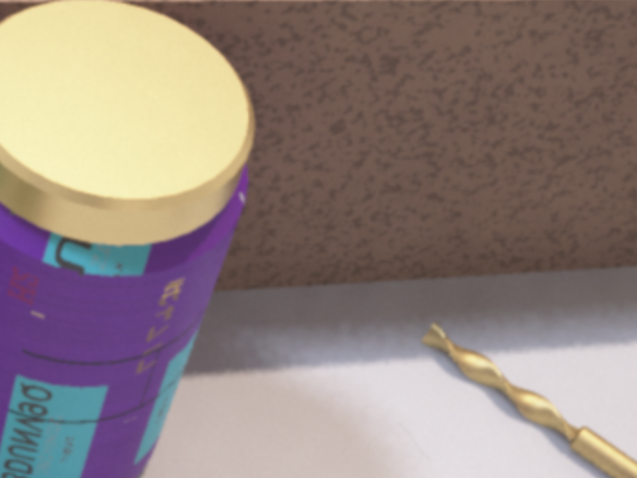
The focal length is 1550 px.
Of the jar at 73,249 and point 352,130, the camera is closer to the jar at 73,249.
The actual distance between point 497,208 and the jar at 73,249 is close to 192 mm.
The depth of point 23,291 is 342 mm.
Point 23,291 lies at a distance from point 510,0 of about 158 mm.
